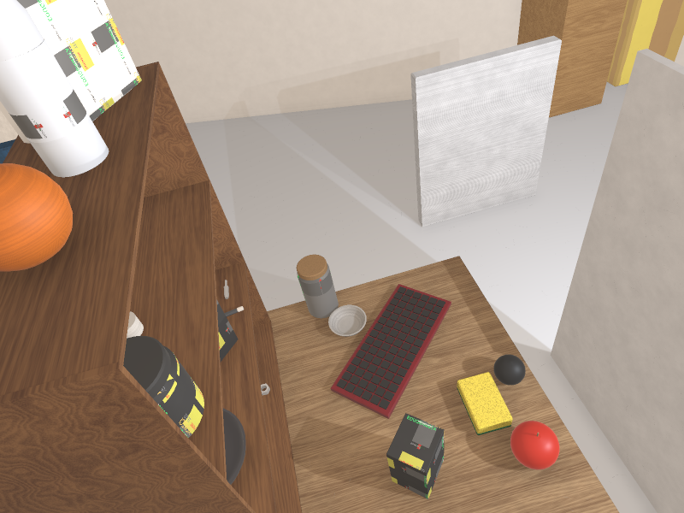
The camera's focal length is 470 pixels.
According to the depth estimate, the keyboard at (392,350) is 97 centimeters from the camera.
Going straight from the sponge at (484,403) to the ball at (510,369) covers 8 centimeters.
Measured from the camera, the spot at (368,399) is 90 centimeters away.
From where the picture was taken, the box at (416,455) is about 71 centimeters away.
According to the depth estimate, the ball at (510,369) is 86 centimeters from the camera.
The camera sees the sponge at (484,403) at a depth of 84 centimeters.
